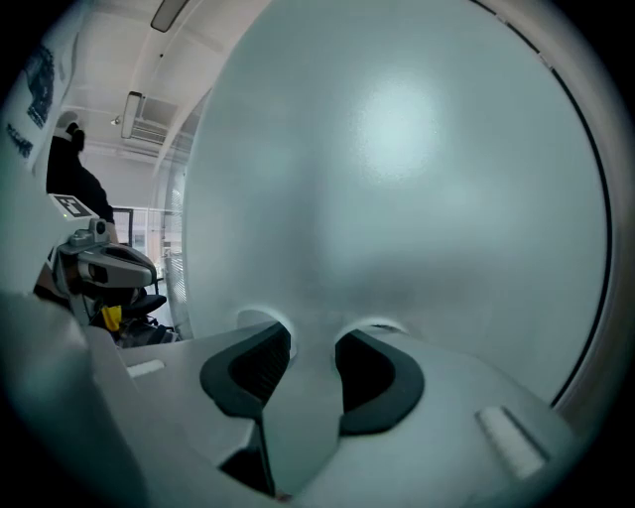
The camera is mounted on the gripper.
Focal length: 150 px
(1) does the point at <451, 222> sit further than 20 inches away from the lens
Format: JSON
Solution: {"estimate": false}
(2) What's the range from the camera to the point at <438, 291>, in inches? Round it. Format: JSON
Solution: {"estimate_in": 9}
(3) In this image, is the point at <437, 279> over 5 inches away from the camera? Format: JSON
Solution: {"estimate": true}
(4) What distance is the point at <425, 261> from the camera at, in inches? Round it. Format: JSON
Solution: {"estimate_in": 9}
